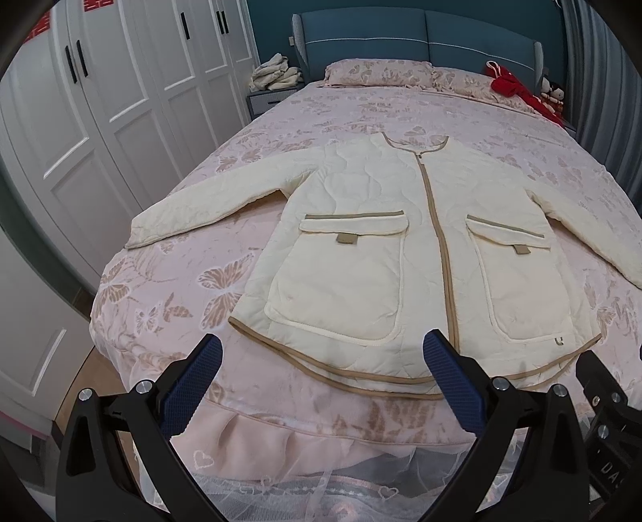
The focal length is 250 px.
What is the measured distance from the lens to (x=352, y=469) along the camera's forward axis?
185 millimetres

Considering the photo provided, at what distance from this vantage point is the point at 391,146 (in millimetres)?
553

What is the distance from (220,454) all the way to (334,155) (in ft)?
1.884

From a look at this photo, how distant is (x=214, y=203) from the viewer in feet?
1.519

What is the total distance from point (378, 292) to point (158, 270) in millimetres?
380

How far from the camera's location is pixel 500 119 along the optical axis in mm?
785

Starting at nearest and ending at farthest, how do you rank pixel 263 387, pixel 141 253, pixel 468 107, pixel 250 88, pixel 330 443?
pixel 330 443 < pixel 263 387 < pixel 141 253 < pixel 468 107 < pixel 250 88

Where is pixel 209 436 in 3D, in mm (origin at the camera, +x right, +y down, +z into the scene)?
(-125, 197, 206)

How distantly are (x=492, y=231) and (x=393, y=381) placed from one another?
278 mm

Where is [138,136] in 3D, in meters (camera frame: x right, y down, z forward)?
(-0.909, -0.619, 0.864)

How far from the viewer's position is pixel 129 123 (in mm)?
782

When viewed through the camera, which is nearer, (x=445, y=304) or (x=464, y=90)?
(x=445, y=304)

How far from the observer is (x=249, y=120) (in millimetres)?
1765

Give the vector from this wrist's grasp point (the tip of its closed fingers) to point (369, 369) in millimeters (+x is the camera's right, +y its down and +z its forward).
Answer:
(49, 74, 99)

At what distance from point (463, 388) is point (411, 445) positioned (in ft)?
0.641

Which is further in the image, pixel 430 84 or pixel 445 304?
pixel 430 84

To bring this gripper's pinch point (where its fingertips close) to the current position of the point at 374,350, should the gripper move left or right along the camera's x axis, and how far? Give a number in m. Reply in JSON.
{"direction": "right", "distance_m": 0.056}

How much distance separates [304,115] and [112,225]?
3.271 feet

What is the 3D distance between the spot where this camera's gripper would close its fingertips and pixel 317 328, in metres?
0.139

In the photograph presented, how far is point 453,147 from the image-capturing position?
1.684ft

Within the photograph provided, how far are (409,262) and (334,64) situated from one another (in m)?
1.616

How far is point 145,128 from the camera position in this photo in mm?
893

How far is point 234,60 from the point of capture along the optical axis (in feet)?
4.502

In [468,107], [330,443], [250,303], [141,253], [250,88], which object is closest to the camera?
[330,443]

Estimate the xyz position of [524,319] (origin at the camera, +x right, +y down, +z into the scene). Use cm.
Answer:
(24.9, 7.1, 22.0)

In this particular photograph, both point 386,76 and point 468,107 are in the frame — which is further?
point 386,76

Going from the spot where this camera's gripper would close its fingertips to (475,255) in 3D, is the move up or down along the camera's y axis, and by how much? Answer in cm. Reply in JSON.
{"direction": "up", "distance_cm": 4.3}
